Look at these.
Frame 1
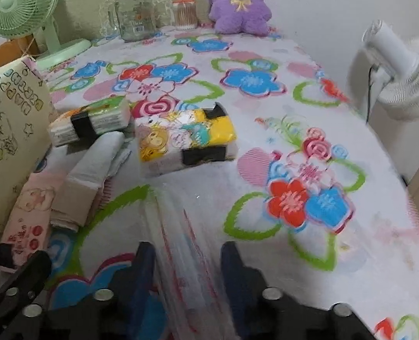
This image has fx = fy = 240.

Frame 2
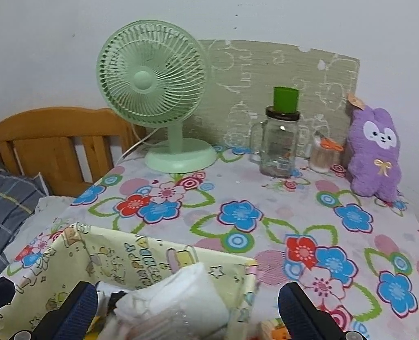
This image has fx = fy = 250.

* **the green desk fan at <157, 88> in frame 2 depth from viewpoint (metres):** 0.427
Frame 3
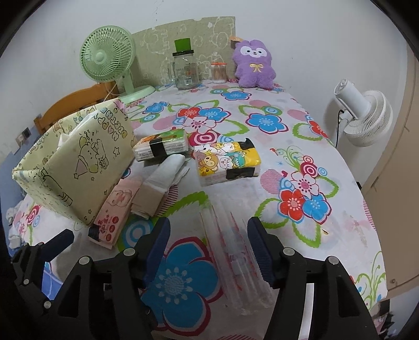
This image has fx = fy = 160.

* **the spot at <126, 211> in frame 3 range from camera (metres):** 0.160
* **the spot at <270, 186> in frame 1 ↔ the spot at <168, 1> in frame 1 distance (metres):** 0.609
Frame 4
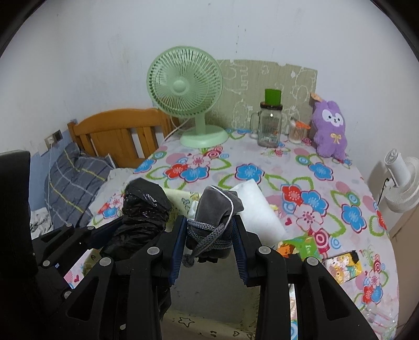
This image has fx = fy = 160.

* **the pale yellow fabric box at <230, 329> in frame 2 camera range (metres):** 0.152
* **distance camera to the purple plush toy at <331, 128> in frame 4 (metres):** 0.400
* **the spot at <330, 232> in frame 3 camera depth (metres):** 0.127
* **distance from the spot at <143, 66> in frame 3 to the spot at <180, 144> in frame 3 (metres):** 0.614
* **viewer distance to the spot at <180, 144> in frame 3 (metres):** 0.203
